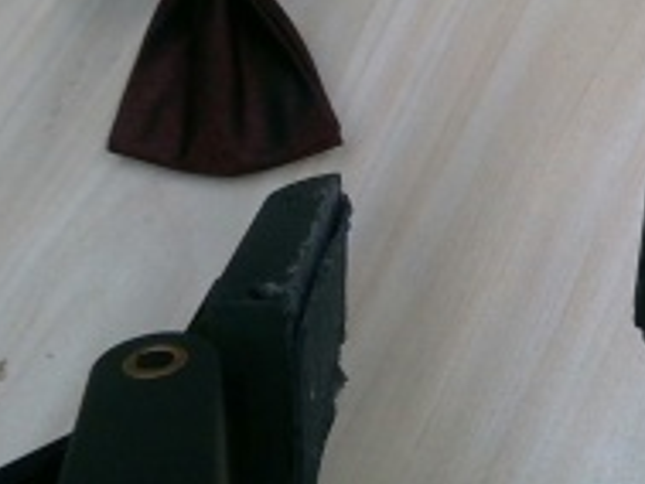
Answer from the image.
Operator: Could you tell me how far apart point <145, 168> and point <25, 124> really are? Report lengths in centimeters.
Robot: ~3.4 cm
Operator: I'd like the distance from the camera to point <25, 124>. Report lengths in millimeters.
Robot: Somewhere near 203 mm.
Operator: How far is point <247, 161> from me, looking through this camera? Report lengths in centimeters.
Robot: I'd estimate 19.0 cm.
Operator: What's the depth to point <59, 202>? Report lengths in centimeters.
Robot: I'd say 20.0 cm.
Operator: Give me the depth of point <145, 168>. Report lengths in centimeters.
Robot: I'd estimate 19.8 cm.
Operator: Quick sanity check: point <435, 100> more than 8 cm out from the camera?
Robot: Yep
